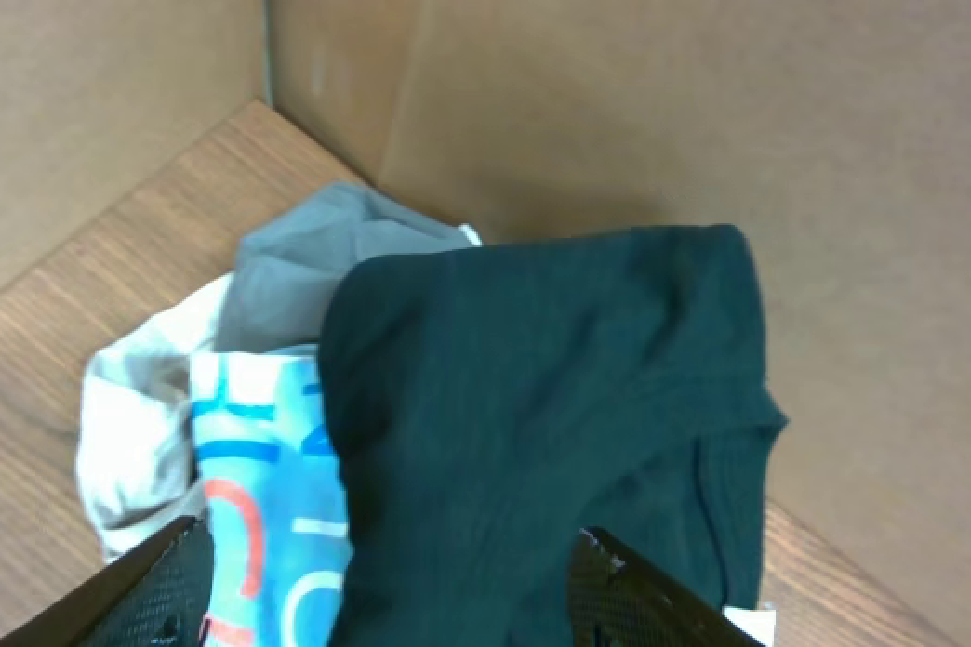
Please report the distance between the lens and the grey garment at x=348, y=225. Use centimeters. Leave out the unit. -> 34.9
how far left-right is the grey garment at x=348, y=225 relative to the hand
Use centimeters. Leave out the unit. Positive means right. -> -2.8
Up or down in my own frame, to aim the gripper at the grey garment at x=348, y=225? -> down
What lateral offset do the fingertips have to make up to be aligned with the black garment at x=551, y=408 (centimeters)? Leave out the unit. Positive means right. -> +5.6
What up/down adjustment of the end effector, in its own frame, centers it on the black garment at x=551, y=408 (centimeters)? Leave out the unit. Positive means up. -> -4.6
